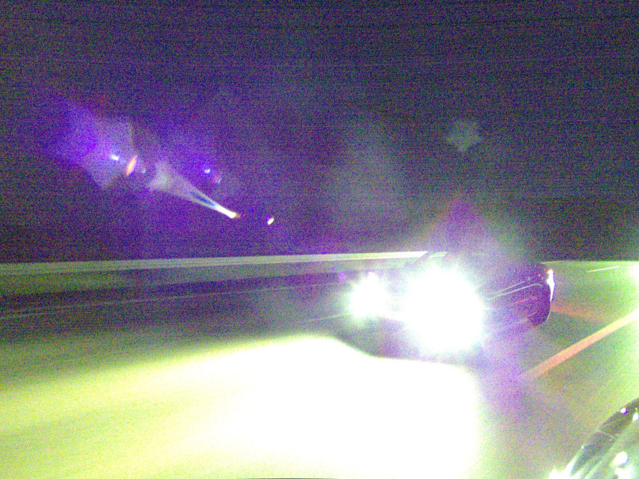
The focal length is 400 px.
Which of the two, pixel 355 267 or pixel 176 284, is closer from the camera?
pixel 176 284

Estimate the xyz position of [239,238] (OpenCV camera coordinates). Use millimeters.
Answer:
(-3702, -24, 18049)

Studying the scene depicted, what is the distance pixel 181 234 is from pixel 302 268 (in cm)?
570

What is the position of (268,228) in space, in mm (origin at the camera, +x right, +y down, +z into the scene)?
(-2463, -505, 18940)

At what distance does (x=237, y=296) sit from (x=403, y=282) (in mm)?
5097

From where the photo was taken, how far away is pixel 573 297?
34.6 feet

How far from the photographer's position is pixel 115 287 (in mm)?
12152

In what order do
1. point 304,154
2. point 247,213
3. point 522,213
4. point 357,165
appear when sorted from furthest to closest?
point 522,213 > point 357,165 > point 304,154 > point 247,213

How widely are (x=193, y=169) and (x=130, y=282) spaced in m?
6.09

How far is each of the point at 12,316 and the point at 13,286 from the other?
427cm

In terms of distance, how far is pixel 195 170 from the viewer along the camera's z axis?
17.0 metres

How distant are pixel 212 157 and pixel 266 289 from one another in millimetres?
8222

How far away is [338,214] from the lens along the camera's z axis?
2273 centimetres

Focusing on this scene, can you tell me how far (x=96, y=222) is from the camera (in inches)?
615

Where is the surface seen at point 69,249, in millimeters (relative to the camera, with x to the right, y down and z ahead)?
(-9911, 372, 15059)

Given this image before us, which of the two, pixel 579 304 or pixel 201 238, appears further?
pixel 201 238

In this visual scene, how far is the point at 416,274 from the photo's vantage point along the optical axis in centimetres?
668

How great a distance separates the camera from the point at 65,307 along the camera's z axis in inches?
328

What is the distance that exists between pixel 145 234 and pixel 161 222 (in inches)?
78.2

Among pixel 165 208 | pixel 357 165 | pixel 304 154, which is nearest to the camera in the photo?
pixel 165 208

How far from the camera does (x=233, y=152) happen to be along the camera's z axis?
57.6 ft

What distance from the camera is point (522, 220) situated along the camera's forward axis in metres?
71.7

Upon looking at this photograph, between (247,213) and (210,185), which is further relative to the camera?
(210,185)
